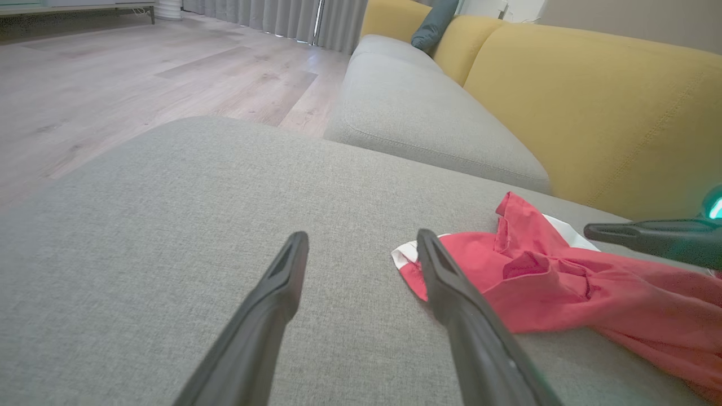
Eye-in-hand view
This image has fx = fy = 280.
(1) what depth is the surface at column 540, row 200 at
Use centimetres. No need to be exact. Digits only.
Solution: 42
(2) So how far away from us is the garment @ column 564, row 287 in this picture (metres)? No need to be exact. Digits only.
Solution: 0.21
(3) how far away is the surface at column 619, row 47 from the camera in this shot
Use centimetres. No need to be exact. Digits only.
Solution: 63
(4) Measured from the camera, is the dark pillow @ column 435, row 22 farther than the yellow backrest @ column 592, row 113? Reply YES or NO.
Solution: YES
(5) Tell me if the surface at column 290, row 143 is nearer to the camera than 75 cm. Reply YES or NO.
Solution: YES
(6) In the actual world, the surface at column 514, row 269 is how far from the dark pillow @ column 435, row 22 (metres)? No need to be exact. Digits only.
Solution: 2.40
